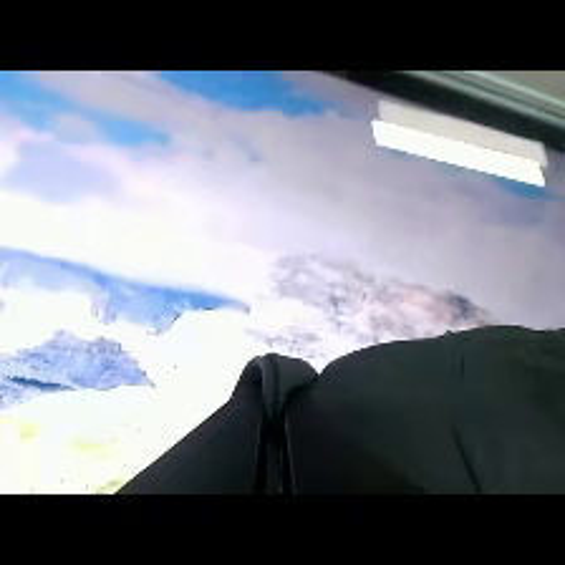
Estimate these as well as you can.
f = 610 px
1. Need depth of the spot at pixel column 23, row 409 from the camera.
about 47cm
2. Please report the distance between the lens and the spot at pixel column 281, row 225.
about 65cm
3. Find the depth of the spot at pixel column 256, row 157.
about 68cm
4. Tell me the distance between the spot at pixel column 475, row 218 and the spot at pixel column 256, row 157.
about 29cm
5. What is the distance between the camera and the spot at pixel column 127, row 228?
about 58cm
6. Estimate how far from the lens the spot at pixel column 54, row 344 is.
about 50cm
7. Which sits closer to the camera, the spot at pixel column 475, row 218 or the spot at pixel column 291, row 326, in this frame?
the spot at pixel column 291, row 326
